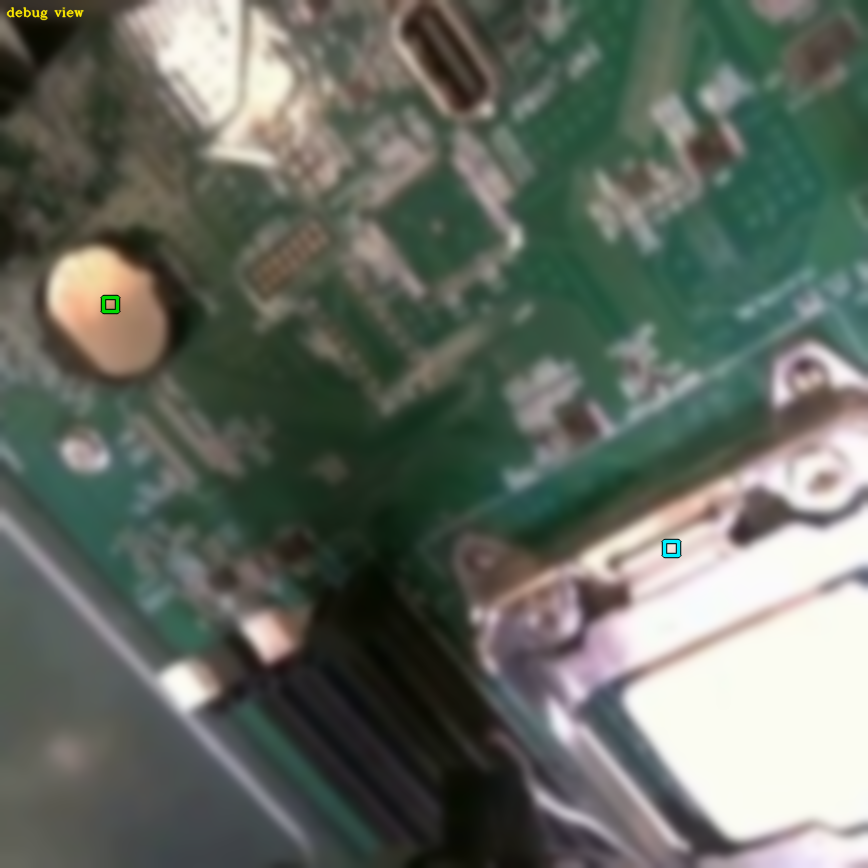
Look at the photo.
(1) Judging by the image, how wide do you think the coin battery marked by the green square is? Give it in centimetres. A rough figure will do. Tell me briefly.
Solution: About 2 cm across.
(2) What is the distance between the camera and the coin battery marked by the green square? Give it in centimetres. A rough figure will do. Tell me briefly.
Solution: 14 cm, roughly.
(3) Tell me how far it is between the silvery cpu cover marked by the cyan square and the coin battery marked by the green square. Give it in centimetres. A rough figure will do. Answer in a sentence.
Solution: They're about 9 cm apart.
